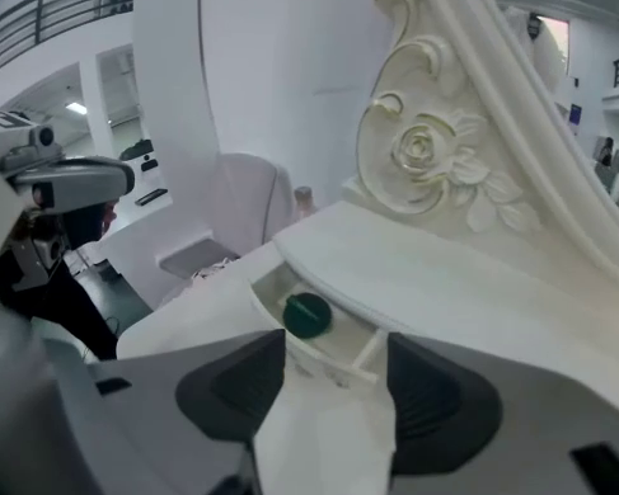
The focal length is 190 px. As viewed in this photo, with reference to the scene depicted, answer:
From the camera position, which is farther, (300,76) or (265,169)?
(265,169)

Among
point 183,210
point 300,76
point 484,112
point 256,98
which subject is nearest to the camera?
point 484,112

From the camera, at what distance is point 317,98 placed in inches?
10.42

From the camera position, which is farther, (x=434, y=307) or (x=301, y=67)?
(x=301, y=67)

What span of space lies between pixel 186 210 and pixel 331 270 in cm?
78.2

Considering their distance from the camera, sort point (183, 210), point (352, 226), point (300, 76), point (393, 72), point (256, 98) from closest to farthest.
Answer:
point (393, 72)
point (352, 226)
point (300, 76)
point (256, 98)
point (183, 210)

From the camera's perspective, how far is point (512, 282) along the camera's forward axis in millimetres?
126

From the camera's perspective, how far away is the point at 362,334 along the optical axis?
20.3 cm

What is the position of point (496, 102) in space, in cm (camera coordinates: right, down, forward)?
(13.7, -11.1, 8.0)

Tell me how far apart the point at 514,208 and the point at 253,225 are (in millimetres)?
542

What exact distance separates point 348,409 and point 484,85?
1.006 feet

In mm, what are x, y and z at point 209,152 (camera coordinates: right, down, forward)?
(-409, -368, 685)

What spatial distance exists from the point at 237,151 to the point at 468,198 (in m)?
0.657

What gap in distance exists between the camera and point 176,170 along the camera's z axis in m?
0.643

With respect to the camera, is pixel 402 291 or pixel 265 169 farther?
pixel 265 169

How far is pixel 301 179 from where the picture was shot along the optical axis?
1.305ft

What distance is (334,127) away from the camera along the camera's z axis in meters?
0.269

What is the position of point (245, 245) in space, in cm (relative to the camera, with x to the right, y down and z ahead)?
(-20.9, -0.5, 62.7)

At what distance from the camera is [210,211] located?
788 mm

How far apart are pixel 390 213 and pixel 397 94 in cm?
13.8

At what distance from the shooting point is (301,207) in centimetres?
32.7

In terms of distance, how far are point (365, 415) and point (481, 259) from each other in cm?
19.8

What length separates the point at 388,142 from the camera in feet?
0.594
